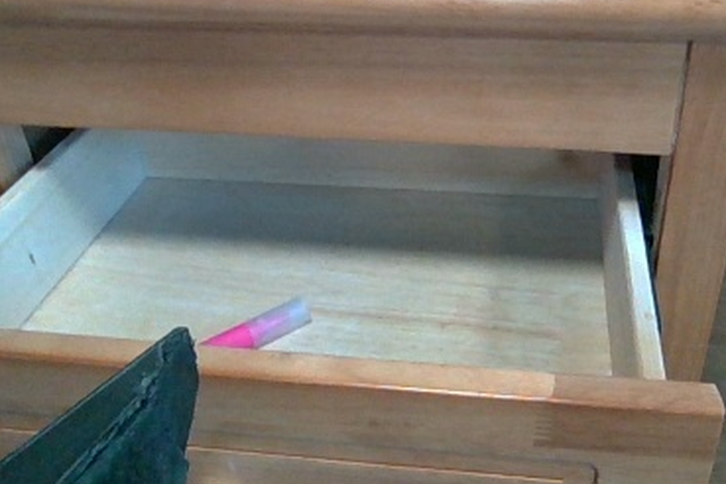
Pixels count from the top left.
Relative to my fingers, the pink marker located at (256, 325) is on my left.
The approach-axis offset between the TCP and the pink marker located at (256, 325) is 258 millimeters.
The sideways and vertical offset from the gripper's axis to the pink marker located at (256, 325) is 111 millimeters to the left and 222 millimeters down.
